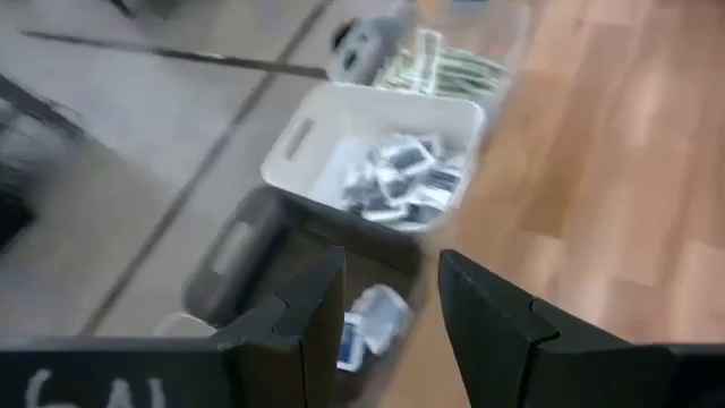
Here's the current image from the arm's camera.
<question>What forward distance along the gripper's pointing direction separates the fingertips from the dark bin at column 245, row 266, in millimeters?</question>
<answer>247 mm</answer>
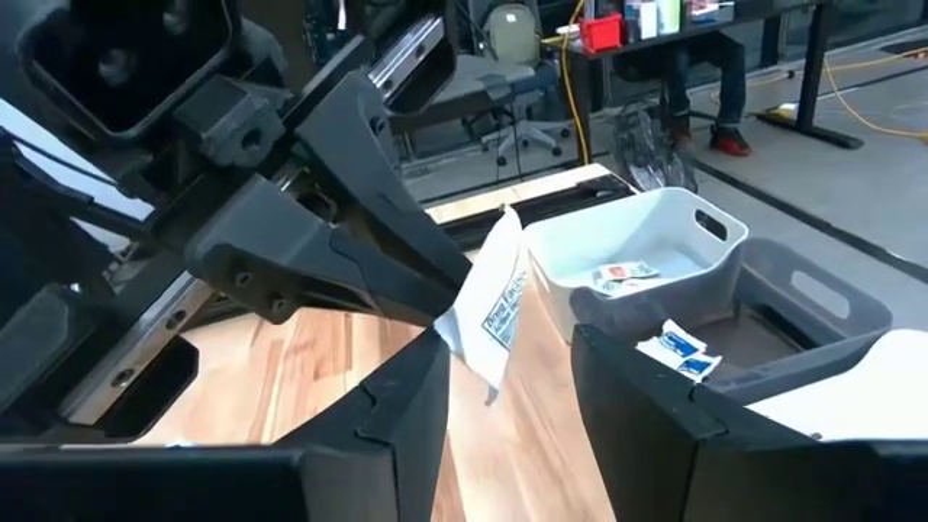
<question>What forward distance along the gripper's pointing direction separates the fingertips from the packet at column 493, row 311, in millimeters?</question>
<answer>8 mm</answer>
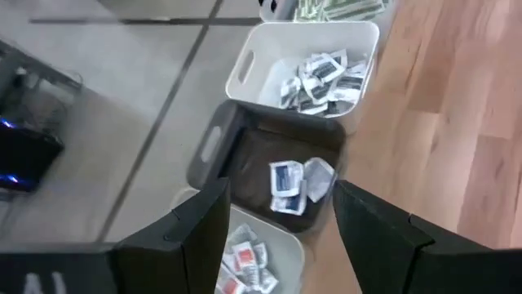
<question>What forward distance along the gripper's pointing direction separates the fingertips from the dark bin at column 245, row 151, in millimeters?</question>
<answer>315 mm</answer>
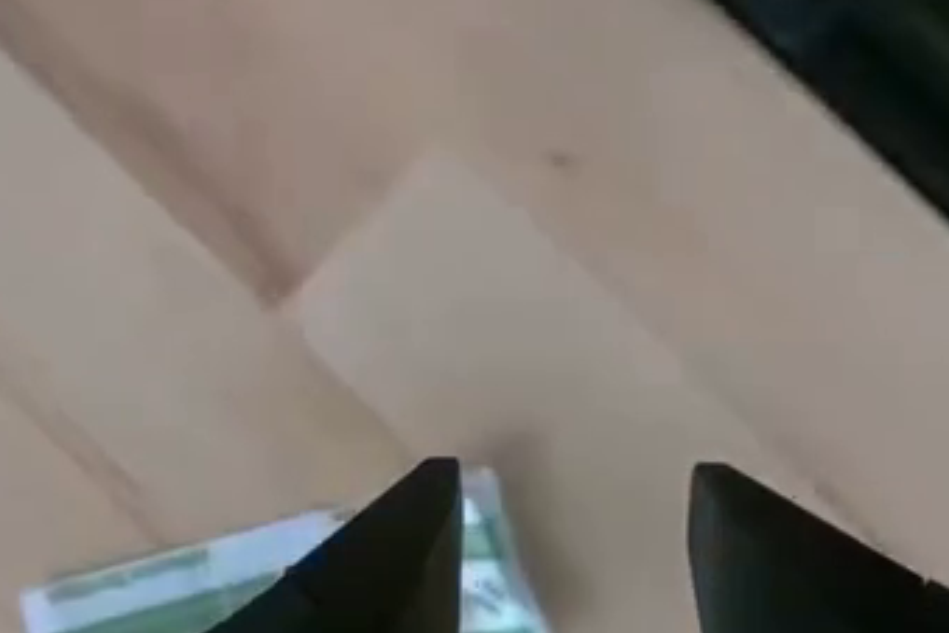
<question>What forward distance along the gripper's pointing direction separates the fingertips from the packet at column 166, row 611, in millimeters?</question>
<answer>41 mm</answer>
